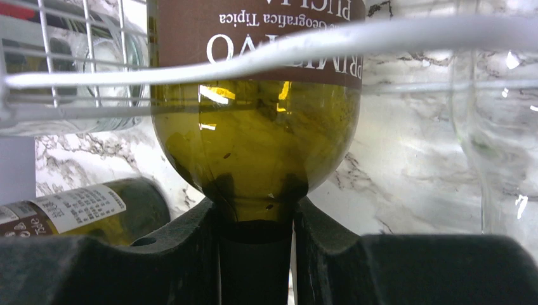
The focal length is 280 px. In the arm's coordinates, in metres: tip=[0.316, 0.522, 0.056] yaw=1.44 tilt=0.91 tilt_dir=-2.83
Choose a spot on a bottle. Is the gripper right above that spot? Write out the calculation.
Bottle: at (115, 211)
Going straight down, the gripper lands at: (287, 179)
Error right in the picture ≈ -0.115 m
Error up in the picture ≈ -0.024 m
Picture right, in the arm's axes = (cos(yaw), sin(yaw)) = (cos(1.44), sin(1.44)) = (0.130, 0.991)
Picture up, in the arm's axes = (-sin(yaw), cos(yaw)) = (-0.991, 0.130)
Move = error right × picture right + error up × picture up = -0.115 × (0.130, 0.991) + (-0.024) × (-0.991, 0.130) = (0.009, -0.117) m
Target = tip + move = (0.316, 0.522) + (0.009, -0.117) = (0.325, 0.405) m
Distance to move = √(0.009² + (-0.117)²) = 0.117 m
Lined up (within 0.02 m)? 0.117 ≥ 0.02, so no
